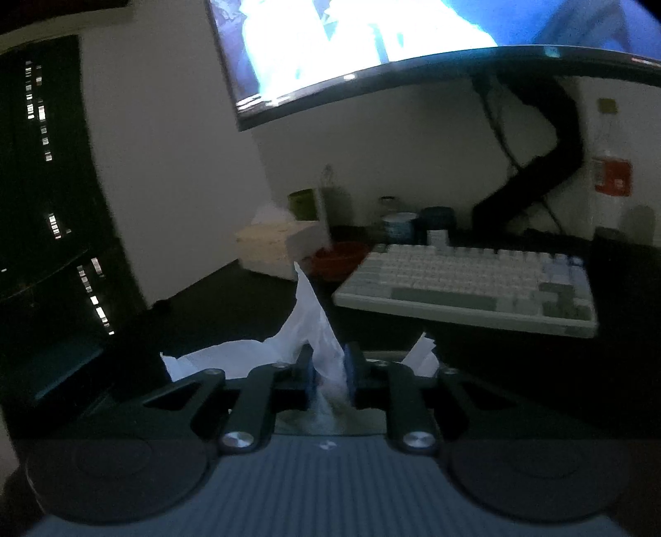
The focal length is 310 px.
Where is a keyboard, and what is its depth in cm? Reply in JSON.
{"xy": [506, 289], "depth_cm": 29.5}
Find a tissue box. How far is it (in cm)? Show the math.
Pixel: (269, 248)
Opposite edges: (280, 222), (284, 278)
Apparent size = sqrt((284 - 280)**2 + (278 - 222)**2) = 56 px
True size ~ 9.0 cm
Distance = focal length * true size / apparent size = 310 * 9.0 / 56 = 49.8 cm
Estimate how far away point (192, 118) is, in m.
0.77
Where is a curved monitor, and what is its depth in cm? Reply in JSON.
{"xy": [290, 56], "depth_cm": 30.7}
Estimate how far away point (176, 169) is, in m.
0.85
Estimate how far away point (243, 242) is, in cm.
52.1
